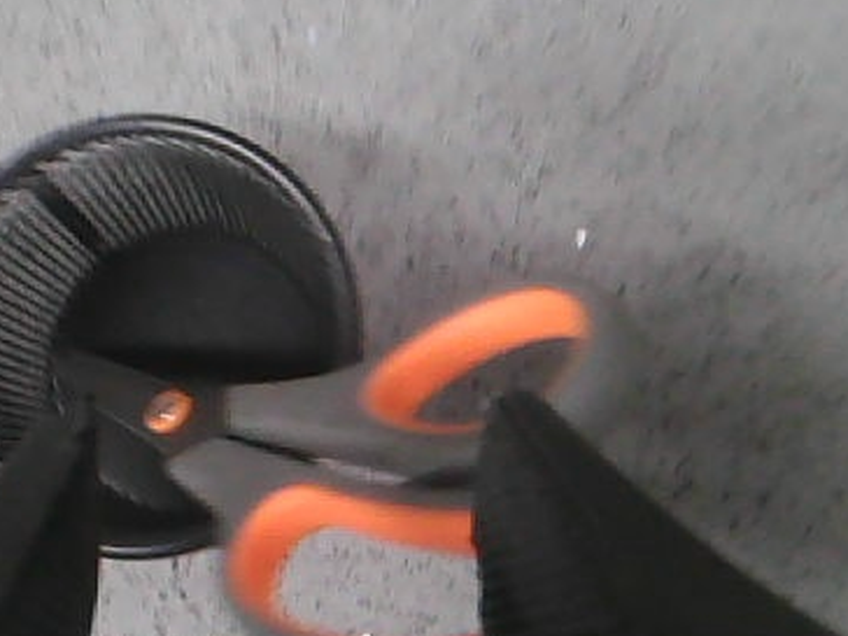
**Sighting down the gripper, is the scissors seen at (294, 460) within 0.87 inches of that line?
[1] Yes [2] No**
[2] No

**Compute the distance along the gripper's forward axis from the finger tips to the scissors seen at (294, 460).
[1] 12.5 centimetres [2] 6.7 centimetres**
[2] 6.7 centimetres

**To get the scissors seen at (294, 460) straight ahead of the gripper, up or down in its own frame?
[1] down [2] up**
[1] down

